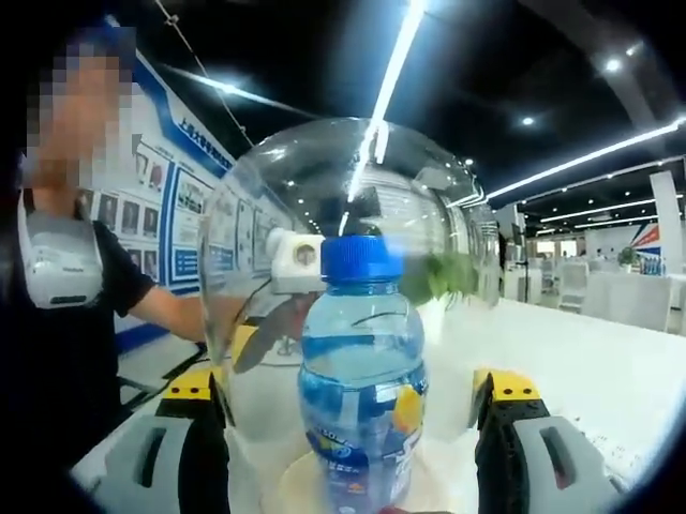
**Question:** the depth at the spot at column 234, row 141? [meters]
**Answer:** 2.608 meters.

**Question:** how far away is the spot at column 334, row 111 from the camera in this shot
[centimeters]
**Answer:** 239.7 centimeters.

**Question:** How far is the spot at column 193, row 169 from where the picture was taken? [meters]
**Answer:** 1.795 meters.

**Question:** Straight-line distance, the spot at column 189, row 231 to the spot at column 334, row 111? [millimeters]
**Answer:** 2206 millimeters.

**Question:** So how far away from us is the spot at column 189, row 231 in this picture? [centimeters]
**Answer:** 184.8 centimeters.

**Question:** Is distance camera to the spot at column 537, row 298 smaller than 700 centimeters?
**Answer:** Yes.

